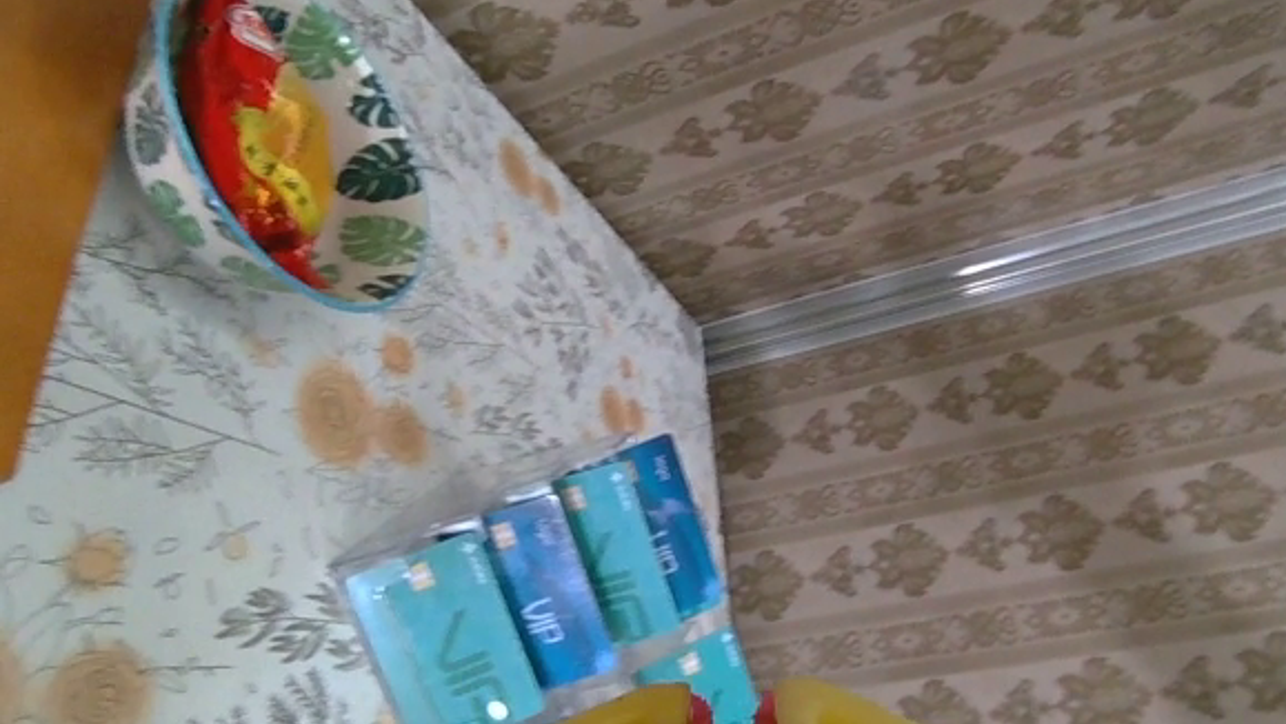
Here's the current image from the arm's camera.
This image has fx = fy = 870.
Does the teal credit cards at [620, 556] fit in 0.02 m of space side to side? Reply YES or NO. NO.
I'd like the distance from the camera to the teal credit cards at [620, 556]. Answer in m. 0.39 m.
